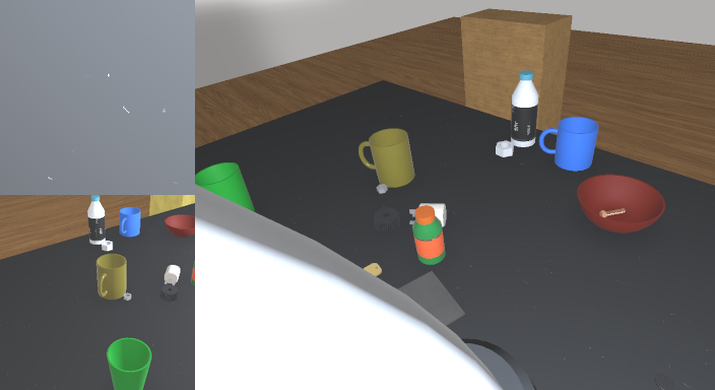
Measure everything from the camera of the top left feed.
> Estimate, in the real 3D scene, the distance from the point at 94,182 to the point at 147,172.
3.1 cm
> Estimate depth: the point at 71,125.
25.9 cm
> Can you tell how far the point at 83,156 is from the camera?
26.3 cm
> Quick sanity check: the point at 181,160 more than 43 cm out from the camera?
nope
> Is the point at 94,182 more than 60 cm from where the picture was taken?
nope
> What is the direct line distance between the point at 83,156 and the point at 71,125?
1.7 cm
